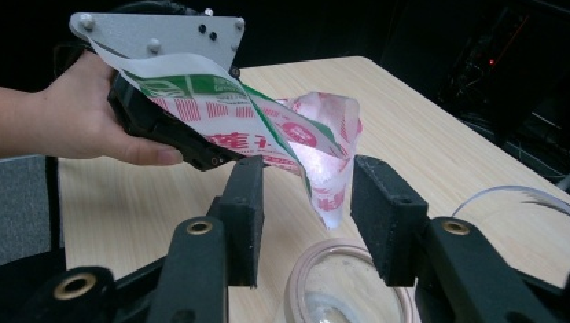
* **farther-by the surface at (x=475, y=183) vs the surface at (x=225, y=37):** 24.2 cm.
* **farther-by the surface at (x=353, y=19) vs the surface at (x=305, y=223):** 116.7 cm.
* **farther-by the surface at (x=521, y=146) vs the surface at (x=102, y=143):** 152.3 cm.
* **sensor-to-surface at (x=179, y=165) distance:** 35.2 cm.
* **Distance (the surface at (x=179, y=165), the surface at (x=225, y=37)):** 21.5 cm.
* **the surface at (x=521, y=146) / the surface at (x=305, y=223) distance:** 194.4 cm.
